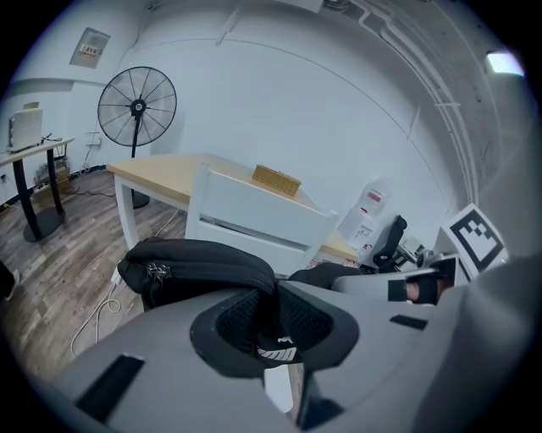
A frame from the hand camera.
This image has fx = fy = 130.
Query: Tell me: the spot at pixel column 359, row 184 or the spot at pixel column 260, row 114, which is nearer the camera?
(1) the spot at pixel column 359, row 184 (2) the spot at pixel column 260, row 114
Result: (2)
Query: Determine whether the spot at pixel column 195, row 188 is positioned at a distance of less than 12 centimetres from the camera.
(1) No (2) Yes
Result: (1)
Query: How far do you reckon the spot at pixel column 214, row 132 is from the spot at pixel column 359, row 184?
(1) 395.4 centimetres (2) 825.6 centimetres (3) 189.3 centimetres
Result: (3)
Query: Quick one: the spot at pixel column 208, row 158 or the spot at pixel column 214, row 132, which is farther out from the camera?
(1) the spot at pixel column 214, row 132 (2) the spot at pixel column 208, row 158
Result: (1)
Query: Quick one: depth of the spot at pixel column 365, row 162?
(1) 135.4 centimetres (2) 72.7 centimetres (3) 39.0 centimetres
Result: (1)
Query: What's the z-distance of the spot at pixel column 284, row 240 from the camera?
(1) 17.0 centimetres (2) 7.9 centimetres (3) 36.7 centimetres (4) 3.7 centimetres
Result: (3)
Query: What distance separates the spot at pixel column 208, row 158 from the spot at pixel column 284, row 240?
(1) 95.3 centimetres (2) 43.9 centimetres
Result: (1)
